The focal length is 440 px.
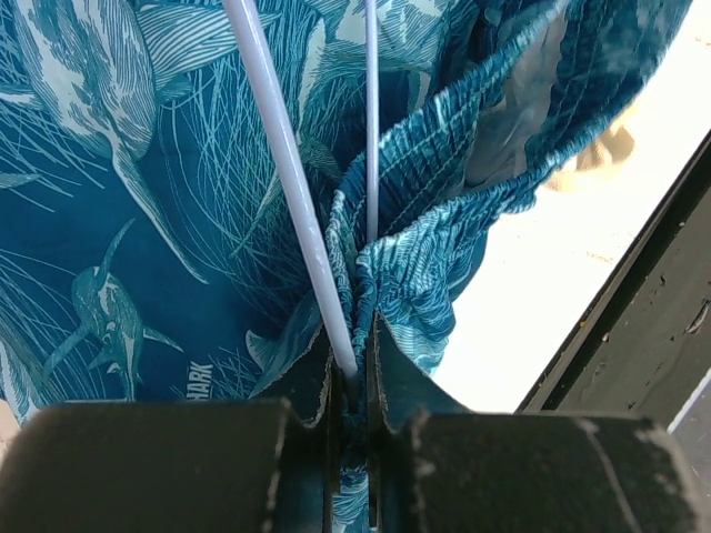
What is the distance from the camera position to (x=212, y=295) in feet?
0.518

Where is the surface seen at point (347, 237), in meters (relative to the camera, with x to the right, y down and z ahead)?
(-0.005, -0.010, 0.137)

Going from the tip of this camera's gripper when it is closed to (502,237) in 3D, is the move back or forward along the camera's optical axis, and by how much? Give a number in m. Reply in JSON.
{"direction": "forward", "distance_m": 0.095}

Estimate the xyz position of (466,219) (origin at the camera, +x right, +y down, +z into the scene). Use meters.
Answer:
(0.034, -0.016, 0.144)

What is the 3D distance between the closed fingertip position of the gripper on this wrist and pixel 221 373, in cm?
6.0

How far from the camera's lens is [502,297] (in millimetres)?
256

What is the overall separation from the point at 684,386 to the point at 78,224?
407 millimetres

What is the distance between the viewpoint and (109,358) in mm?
155

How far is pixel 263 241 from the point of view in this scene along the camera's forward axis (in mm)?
159

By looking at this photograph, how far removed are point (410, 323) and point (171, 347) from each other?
0.089m

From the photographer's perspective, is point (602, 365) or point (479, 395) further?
point (602, 365)

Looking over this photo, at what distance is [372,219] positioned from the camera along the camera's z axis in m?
0.152

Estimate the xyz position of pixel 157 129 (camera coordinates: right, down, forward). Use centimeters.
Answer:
(-6.4, -4.4, 13.6)

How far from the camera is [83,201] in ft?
0.471

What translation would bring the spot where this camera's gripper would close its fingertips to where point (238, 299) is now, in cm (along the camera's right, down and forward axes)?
(-4.4, -0.7, 1.3)

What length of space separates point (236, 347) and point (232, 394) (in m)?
0.020

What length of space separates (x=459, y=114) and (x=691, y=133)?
208 millimetres

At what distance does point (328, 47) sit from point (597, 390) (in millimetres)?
285

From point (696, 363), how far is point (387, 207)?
1.028 ft

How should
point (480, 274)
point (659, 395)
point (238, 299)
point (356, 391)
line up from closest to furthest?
point (356, 391), point (238, 299), point (480, 274), point (659, 395)

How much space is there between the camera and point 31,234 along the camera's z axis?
0.466ft

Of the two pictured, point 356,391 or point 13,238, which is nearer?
point 356,391

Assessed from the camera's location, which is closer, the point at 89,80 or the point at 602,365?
the point at 89,80

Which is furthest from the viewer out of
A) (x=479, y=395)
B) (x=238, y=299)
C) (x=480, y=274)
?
(x=479, y=395)

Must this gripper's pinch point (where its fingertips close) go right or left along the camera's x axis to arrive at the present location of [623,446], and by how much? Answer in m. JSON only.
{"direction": "right", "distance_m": 0.021}

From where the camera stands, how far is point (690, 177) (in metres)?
0.280

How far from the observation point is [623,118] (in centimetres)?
24.9
